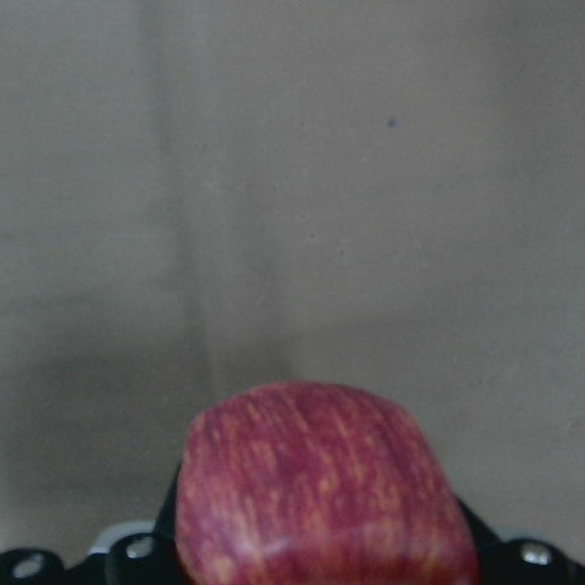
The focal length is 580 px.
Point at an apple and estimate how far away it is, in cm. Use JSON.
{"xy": [315, 498], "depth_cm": 10.4}
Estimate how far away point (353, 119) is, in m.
0.154
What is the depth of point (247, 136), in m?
0.155
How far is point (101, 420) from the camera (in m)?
0.168
